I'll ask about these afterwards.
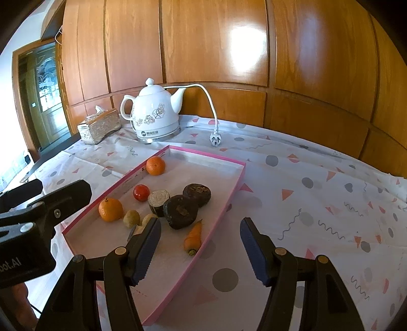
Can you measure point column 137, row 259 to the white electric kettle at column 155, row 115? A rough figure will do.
16 inches
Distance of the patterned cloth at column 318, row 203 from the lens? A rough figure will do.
9 inches
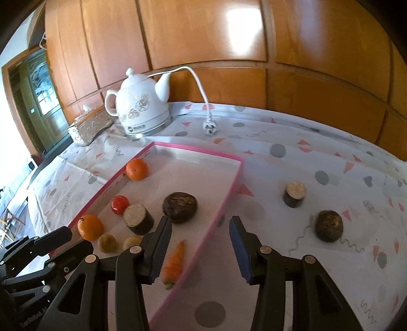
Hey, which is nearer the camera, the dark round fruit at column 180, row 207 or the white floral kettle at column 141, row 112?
the dark round fruit
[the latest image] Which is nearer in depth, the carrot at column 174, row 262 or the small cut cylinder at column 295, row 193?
the carrot
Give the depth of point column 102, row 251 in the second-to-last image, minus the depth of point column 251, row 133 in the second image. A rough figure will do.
-6 inches
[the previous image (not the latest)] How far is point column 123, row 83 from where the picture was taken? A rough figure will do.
23 inches
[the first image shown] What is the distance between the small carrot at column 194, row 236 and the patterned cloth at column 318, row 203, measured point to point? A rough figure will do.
10 inches
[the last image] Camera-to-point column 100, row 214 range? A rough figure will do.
9 inches
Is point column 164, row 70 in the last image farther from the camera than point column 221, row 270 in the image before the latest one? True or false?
true
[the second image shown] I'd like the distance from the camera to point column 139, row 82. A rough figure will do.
13 inches
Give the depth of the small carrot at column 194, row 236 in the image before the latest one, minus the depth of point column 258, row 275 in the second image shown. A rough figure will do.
5 inches
